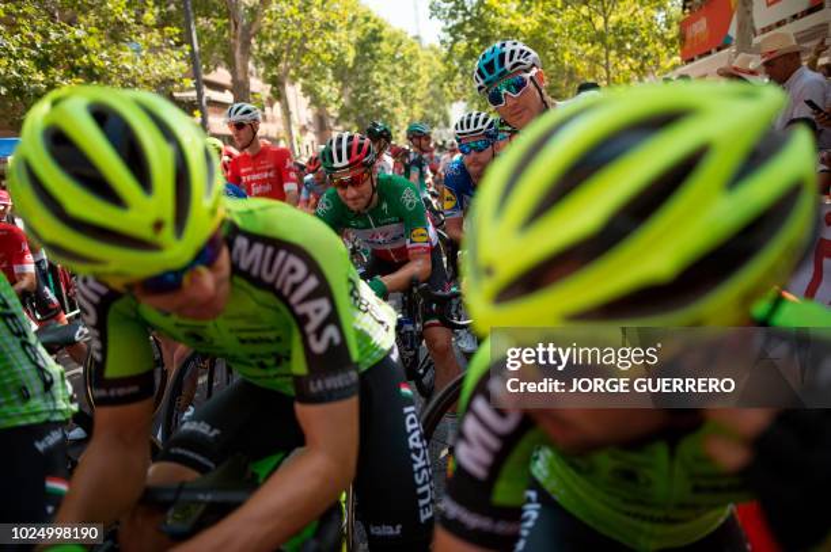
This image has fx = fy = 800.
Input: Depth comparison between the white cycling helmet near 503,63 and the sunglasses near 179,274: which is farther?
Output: white cycling helmet
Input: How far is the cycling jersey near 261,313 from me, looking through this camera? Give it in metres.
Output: 1.139
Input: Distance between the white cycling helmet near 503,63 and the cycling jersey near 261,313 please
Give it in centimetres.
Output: 131.1
